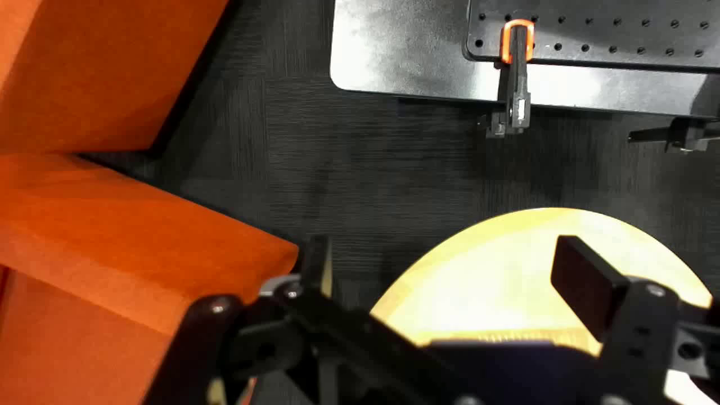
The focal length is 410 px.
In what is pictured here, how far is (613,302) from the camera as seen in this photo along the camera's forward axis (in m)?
0.122

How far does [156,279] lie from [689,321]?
0.727 meters

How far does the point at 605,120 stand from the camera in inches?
43.41

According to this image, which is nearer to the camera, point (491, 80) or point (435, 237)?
point (491, 80)

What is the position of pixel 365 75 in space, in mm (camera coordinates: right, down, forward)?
(2, -149, 476)

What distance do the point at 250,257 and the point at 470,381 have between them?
0.929m

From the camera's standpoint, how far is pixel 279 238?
4.022ft

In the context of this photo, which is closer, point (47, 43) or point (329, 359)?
point (329, 359)

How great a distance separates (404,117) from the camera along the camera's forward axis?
1176mm

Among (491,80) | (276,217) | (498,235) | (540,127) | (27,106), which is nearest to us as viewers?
(491,80)

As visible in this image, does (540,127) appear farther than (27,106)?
Yes

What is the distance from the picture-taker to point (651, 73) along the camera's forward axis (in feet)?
1.508

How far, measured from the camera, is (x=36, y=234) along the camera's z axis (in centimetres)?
69.4

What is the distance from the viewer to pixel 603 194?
1.138 metres

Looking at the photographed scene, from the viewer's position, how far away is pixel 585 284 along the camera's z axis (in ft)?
0.444

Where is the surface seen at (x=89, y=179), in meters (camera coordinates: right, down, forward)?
(-0.705, -0.065, 1.065)

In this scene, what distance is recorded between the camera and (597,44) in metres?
0.453

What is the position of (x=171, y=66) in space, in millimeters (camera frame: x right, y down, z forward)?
(-459, -331, 987)

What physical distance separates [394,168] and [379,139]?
9.5 cm

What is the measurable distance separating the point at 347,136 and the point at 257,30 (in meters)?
0.400

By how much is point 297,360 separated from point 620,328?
81 millimetres

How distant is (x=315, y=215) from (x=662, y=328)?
117.5cm

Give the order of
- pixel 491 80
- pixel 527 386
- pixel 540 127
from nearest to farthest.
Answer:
pixel 527 386 < pixel 491 80 < pixel 540 127
